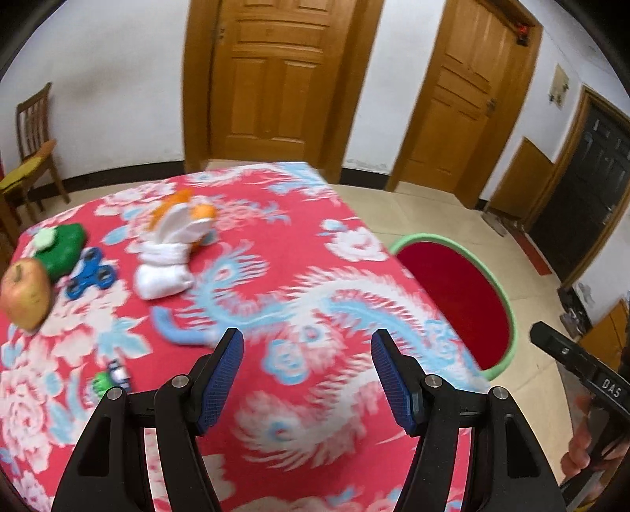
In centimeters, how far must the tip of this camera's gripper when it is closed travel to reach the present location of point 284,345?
6.5

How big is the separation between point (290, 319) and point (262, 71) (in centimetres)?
156.5

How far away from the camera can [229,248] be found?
24.6cm

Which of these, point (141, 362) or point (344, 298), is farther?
point (344, 298)

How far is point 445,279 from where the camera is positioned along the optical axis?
405 millimetres

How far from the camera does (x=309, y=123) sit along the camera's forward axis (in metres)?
1.395

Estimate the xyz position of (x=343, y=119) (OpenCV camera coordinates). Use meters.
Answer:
(0.195, -0.861, 1.195)

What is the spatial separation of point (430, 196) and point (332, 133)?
968 millimetres

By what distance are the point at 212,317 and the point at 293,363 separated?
0.078 metres

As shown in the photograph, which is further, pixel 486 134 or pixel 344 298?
pixel 486 134

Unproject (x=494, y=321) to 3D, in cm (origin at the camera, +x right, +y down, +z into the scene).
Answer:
(30.8, 8.6, 31.2)

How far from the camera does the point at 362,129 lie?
1.253 meters

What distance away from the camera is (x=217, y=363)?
8.6 cm

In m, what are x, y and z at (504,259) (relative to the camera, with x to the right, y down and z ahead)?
(1.465, -0.075, 1.394)

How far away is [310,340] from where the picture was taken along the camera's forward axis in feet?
0.635

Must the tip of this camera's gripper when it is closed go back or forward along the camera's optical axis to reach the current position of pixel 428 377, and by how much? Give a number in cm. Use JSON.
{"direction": "back", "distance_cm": 5.6}

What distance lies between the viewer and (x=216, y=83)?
3.655ft

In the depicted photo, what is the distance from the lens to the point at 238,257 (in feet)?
0.785

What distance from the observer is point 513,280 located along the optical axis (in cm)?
125.1

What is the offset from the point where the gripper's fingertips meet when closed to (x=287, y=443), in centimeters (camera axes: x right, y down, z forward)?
(-1.5, 8.5, 0.6)

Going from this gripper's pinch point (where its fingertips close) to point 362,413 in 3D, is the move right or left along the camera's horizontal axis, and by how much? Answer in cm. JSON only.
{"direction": "right", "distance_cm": 4.0}

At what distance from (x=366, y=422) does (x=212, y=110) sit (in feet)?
5.677

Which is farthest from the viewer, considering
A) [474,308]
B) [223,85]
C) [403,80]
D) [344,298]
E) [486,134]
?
[486,134]

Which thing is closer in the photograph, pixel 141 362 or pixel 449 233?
pixel 141 362

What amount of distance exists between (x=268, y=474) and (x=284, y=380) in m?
0.074

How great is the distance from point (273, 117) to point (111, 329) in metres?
1.587

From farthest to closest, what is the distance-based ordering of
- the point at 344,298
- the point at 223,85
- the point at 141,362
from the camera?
the point at 223,85, the point at 344,298, the point at 141,362
